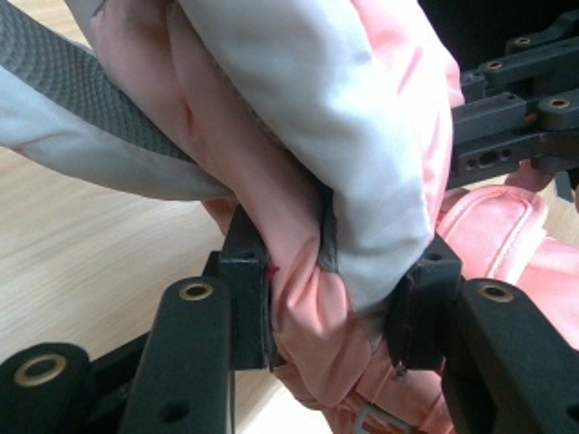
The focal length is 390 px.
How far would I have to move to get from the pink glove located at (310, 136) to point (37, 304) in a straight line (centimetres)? About 21 centimetres, straight-line.
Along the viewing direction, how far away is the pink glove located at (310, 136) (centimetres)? Looks like 7 centimetres.
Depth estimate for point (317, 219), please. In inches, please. Somewhere near 3 inches.
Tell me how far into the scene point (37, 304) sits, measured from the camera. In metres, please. Its depth is about 0.21 metres.
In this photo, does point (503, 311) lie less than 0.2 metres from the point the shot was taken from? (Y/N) Y
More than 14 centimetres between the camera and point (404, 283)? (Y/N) N
